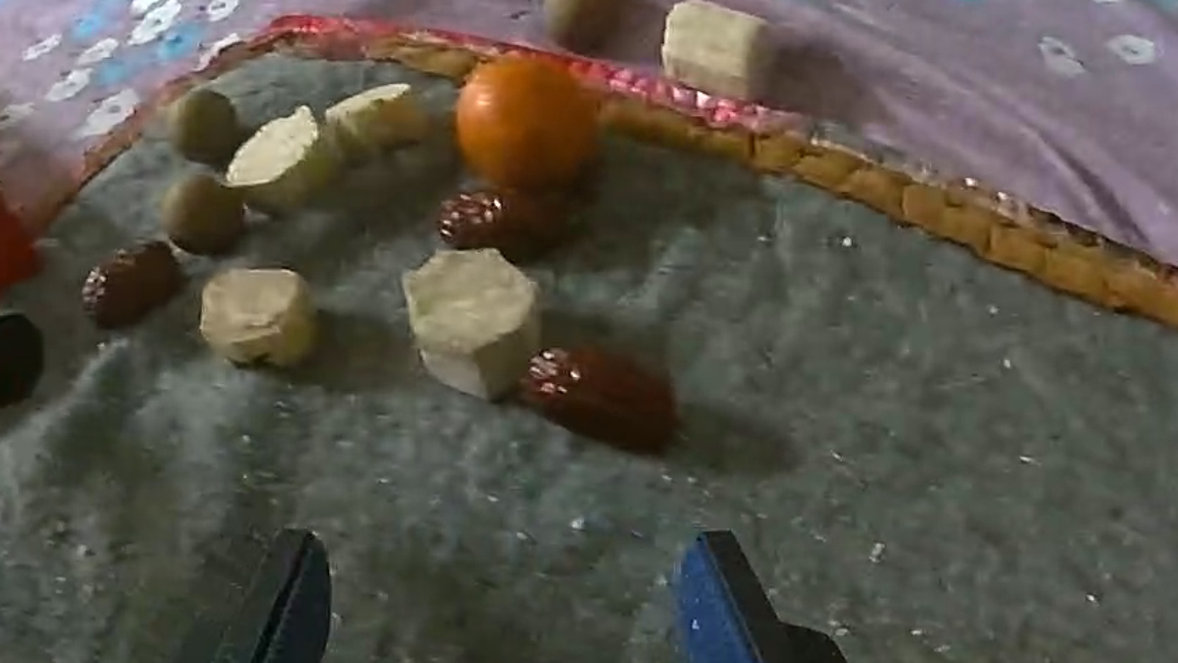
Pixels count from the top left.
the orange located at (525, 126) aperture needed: 3.5 cm
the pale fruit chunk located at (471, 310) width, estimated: 2.7 cm
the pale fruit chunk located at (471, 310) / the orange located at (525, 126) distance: 5.1 cm
